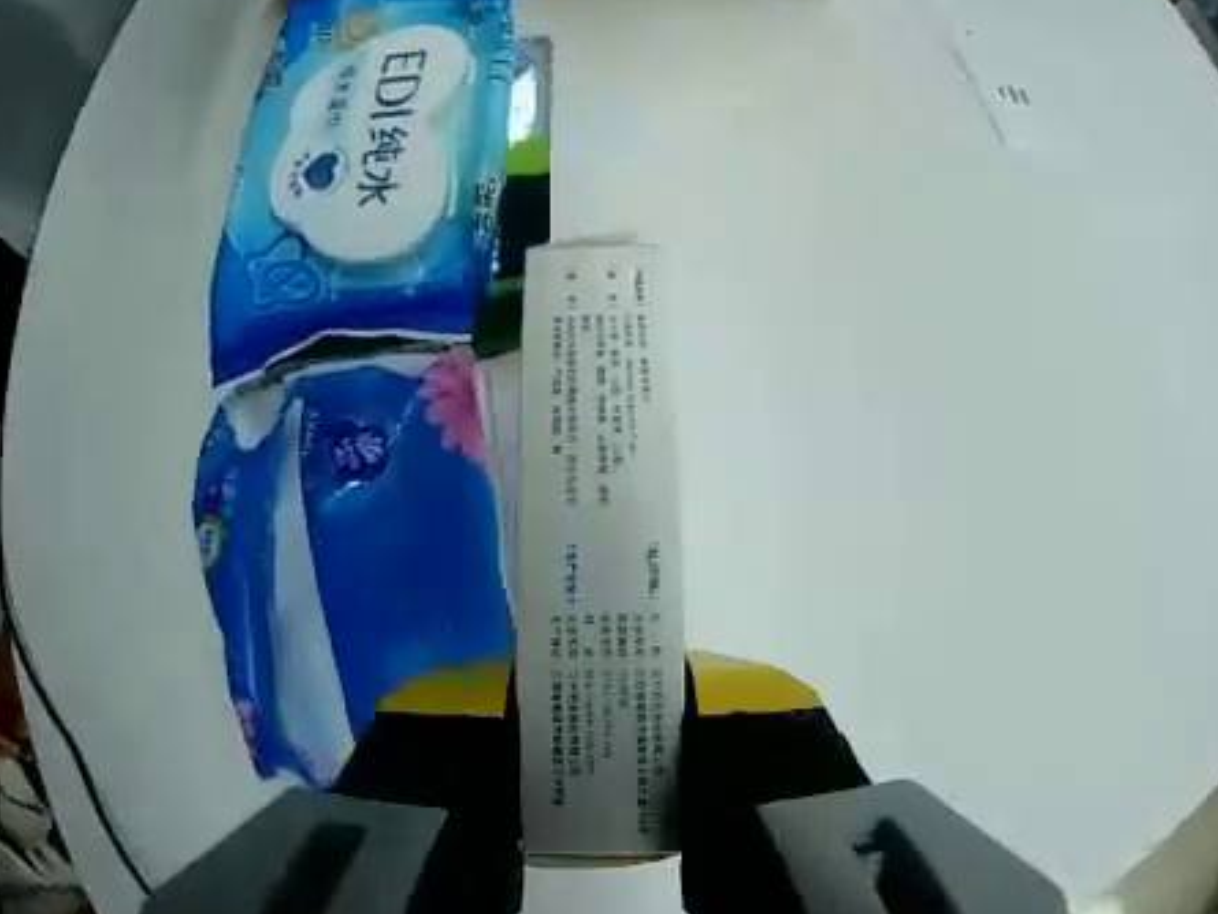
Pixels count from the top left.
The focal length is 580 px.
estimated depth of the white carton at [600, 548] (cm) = 9.4
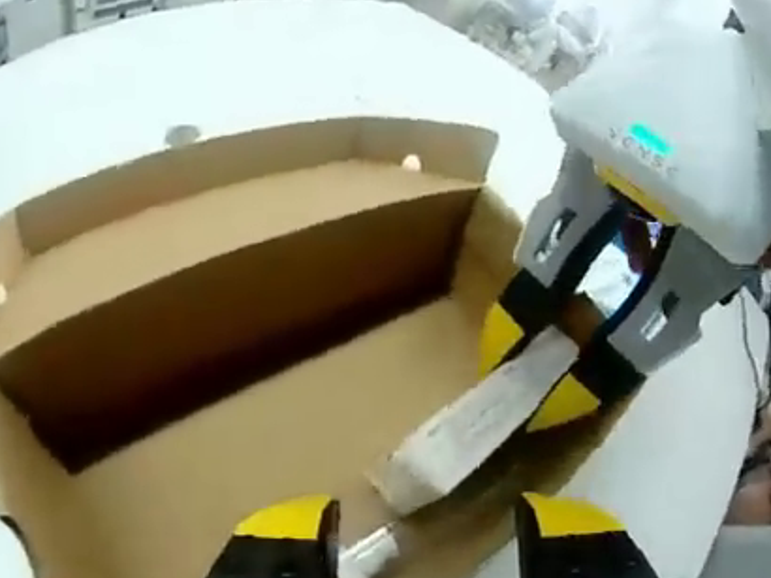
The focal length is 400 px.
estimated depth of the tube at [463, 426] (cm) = 16.0
